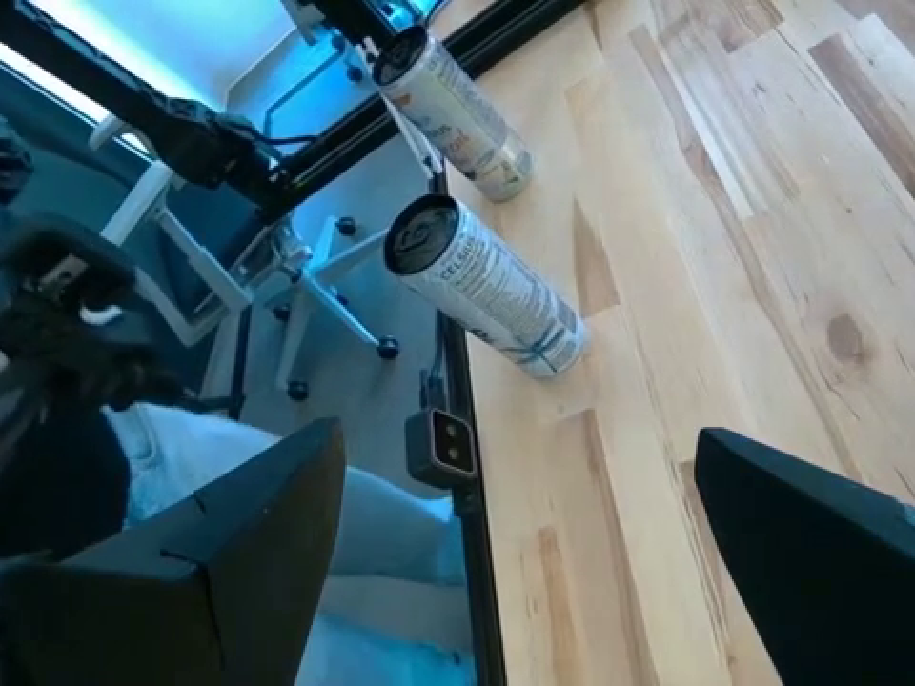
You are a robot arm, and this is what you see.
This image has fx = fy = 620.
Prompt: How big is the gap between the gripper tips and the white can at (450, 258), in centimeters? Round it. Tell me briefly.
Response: Estimated at 25 centimeters.

